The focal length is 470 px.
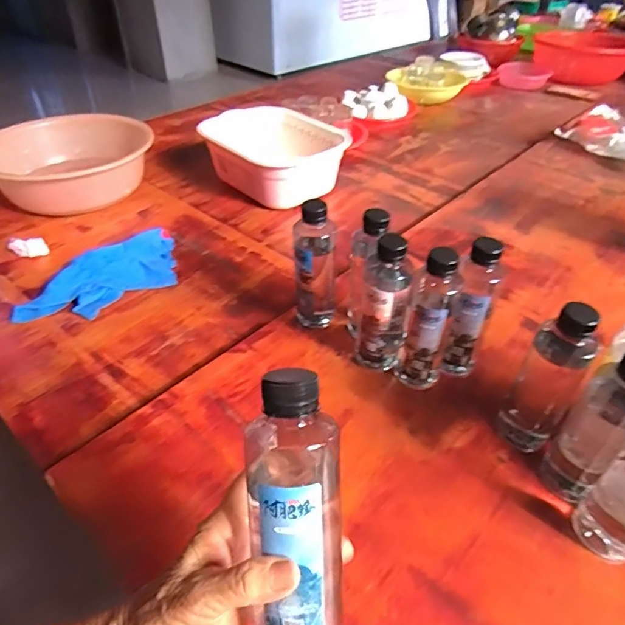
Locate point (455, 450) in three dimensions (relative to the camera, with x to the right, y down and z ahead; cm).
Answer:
(15.4, 14.8, 50.6)

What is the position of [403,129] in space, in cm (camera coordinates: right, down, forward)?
(24.7, -49.7, 128.2)

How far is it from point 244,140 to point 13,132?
47.4 cm

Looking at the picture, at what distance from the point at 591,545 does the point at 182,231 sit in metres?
0.763

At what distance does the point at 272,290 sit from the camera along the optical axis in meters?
0.750

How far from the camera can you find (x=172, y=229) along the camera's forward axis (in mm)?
879

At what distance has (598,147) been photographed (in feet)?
3.594

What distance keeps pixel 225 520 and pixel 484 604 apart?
0.842ft

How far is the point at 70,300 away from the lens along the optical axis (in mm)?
705

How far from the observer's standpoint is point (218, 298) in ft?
2.394

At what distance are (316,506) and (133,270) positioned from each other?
61.4 cm

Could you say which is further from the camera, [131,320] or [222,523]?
[131,320]

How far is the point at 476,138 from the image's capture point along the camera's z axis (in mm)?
1251

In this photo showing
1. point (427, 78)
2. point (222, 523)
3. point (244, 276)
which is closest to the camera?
point (222, 523)

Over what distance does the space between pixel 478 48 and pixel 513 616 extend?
1.921 meters

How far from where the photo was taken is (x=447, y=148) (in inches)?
47.39

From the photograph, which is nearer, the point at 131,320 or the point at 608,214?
the point at 131,320

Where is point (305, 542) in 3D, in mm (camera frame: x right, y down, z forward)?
(-4, 123, 251)

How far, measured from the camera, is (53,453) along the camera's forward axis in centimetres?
52.1

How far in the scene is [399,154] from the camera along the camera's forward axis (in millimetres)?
1171

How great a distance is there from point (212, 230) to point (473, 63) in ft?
4.143

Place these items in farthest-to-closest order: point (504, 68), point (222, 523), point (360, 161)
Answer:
point (504, 68), point (360, 161), point (222, 523)
